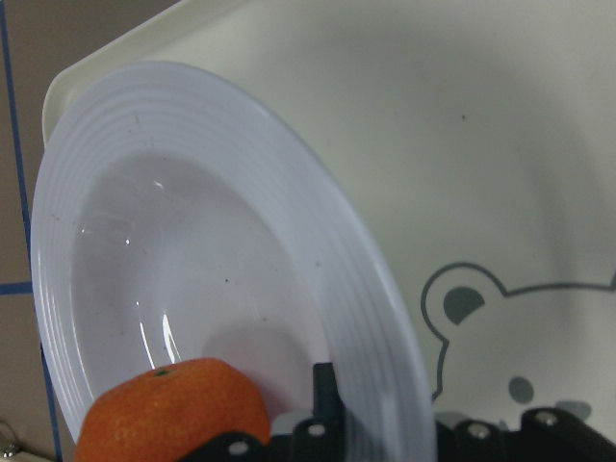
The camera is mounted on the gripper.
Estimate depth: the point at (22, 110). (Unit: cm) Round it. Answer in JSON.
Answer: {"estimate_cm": 36}
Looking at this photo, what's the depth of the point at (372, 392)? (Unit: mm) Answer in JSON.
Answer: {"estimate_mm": 120}
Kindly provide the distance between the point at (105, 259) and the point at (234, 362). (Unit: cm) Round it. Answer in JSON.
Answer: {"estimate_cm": 8}
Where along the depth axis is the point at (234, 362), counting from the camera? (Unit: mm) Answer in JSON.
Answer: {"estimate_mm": 194}
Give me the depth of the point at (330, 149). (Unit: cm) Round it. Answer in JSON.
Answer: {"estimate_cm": 21}
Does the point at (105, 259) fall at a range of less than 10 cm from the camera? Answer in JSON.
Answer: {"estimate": false}
